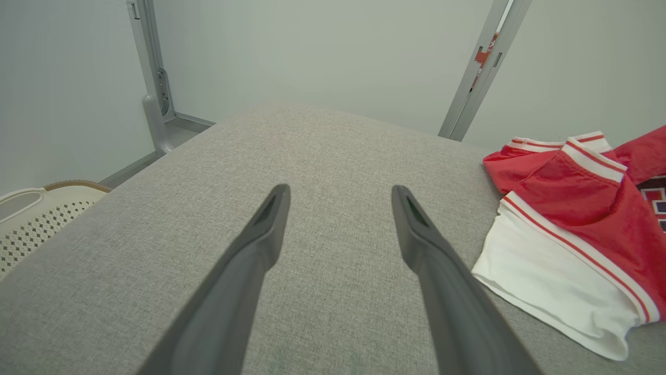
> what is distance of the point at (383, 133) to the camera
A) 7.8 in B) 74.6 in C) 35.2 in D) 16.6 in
D) 16.6 in
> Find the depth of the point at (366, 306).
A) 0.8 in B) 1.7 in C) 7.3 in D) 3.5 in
C) 7.3 in
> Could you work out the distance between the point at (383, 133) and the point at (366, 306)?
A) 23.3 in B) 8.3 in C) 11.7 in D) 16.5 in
C) 11.7 in
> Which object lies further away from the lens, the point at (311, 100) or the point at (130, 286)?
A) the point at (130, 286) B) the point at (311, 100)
B) the point at (311, 100)
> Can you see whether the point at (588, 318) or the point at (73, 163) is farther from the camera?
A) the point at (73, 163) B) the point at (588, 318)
A) the point at (73, 163)
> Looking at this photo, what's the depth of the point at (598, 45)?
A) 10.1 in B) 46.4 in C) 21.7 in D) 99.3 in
C) 21.7 in
